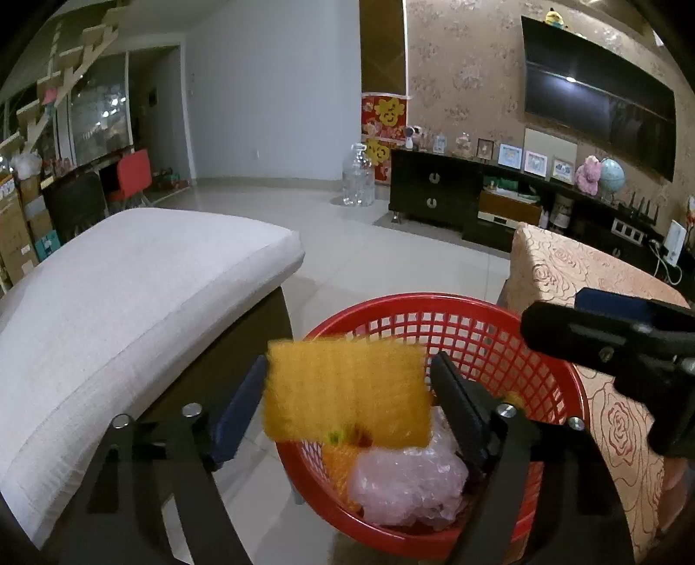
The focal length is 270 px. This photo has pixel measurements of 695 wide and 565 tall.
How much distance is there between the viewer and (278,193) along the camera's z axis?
211.9cm

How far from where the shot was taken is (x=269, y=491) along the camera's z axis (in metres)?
0.431

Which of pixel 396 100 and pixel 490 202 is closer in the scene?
pixel 490 202

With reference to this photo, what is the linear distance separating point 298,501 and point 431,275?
95.3 cm

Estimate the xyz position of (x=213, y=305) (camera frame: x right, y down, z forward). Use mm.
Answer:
(-174, 21, 319)

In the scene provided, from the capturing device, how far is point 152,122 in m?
2.627

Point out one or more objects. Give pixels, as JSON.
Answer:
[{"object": "yellow foam net", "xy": [348, 393]}, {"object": "red basket", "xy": [578, 391]}]

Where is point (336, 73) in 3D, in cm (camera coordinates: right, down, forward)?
(-8.5, -159.1, 151.6)

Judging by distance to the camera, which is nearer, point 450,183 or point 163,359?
point 163,359

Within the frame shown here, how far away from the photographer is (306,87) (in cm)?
167.6

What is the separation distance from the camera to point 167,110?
238.3 cm

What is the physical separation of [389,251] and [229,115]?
90.48 inches

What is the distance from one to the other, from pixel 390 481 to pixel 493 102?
6.114 ft

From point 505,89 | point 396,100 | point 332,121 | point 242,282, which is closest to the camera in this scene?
point 242,282

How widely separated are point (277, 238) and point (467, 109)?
5.292 ft

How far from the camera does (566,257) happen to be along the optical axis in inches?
16.81

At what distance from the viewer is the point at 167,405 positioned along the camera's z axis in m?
0.291

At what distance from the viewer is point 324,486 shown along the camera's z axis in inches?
4.21
